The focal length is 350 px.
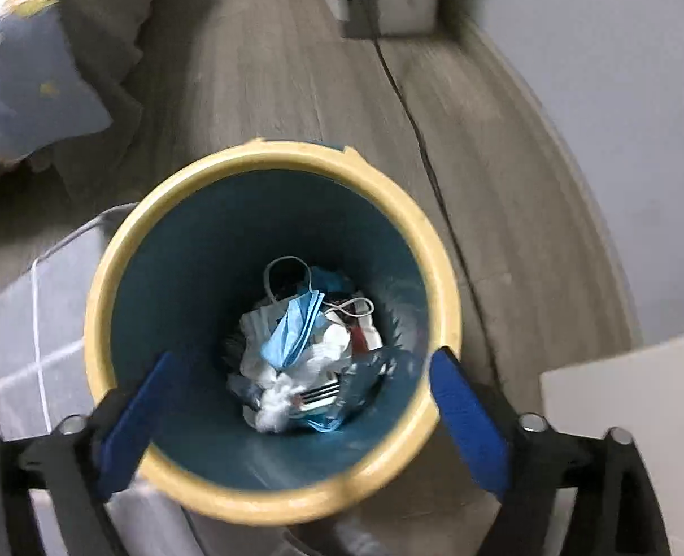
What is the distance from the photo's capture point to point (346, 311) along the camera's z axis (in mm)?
366

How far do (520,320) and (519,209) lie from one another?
17.8cm

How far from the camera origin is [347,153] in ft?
0.77

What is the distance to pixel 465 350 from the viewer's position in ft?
1.45

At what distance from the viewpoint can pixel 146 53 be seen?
741 millimetres

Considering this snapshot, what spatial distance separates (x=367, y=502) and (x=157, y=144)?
736mm

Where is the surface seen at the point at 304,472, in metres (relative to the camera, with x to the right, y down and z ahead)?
(-0.022, 0.133, 0.209)

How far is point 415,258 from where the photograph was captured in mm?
217

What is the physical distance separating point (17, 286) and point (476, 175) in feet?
2.19

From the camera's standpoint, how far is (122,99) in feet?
1.65

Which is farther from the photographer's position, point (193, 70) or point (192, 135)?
point (193, 70)

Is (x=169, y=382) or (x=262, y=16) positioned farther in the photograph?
(x=262, y=16)

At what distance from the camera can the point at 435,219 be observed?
50.6 cm

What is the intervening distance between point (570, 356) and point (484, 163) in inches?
13.34

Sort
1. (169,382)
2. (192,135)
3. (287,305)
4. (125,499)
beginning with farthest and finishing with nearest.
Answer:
(192,135) → (287,305) → (125,499) → (169,382)

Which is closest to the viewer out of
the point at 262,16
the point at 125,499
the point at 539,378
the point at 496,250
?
the point at 125,499

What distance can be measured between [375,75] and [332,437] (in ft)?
2.10

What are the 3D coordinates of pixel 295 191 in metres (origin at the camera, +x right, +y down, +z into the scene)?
(-0.036, -0.068, 0.265)

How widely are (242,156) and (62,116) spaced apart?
0.43m

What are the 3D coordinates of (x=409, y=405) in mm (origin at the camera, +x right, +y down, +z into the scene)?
(40, 73, 189)

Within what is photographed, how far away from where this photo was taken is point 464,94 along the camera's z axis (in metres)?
0.58

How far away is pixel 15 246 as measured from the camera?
55.9cm
